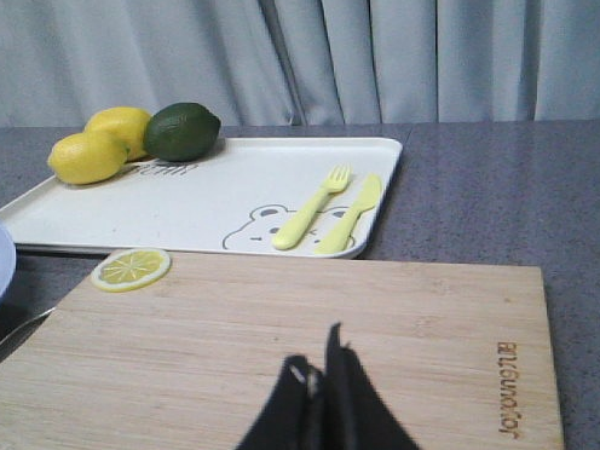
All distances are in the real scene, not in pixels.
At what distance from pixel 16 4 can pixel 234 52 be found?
0.323m

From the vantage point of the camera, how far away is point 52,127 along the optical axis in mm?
927

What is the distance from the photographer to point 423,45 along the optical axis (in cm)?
66.8

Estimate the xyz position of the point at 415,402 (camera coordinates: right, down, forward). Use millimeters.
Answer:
(58, 89, 295)

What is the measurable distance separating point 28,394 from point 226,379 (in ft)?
0.379

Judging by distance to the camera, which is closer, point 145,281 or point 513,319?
point 513,319

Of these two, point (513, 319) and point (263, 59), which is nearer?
point (513, 319)

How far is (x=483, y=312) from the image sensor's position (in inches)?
13.81

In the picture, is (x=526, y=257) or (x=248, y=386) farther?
(x=526, y=257)

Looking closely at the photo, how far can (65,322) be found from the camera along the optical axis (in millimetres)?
406

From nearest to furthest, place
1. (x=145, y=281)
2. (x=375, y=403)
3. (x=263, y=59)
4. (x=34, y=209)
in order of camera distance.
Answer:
(x=375, y=403)
(x=145, y=281)
(x=34, y=209)
(x=263, y=59)

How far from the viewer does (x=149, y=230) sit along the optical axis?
1.825 feet

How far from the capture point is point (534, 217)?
0.485m

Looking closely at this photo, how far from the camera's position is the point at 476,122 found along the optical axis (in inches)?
27.84

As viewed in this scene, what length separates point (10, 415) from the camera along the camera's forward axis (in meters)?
0.332

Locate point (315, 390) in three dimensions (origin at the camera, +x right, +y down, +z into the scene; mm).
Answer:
(2, 27, 96)

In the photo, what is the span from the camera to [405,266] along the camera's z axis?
16.03 inches

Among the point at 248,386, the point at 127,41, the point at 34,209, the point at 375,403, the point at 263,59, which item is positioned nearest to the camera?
the point at 375,403

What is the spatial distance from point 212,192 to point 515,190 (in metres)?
0.298

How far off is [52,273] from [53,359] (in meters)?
0.164

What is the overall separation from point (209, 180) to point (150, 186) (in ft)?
0.215

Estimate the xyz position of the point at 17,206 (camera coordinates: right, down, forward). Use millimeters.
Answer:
(-294, -19, 634)

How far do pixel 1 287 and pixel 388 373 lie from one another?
11.55 inches
